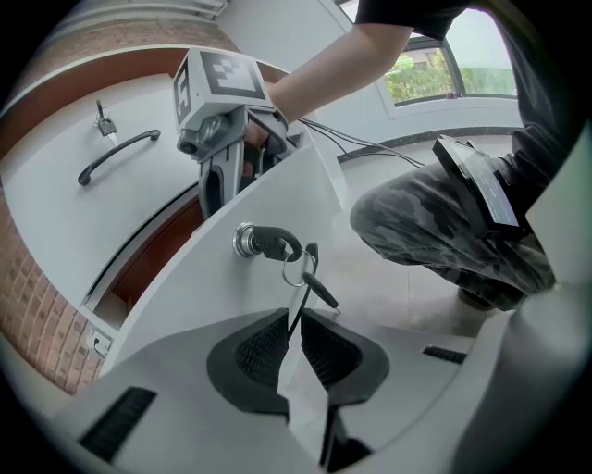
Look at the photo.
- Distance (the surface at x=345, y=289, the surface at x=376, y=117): 169.9 centimeters
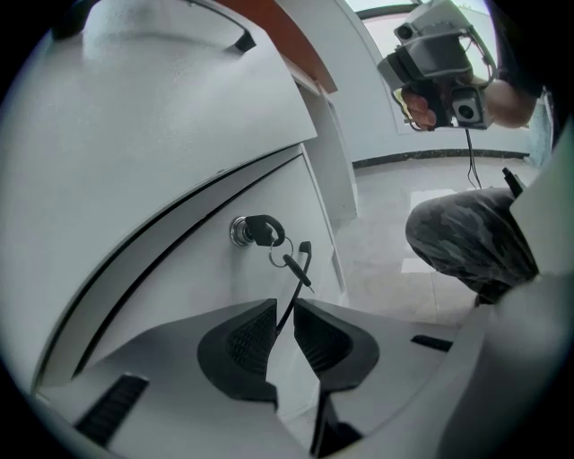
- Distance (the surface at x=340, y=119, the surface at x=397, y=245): 153.3 centimeters
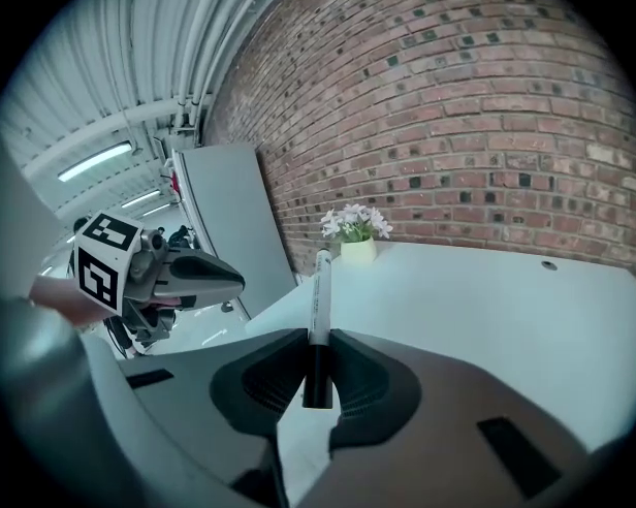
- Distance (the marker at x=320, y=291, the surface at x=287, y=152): 103.9 centimeters
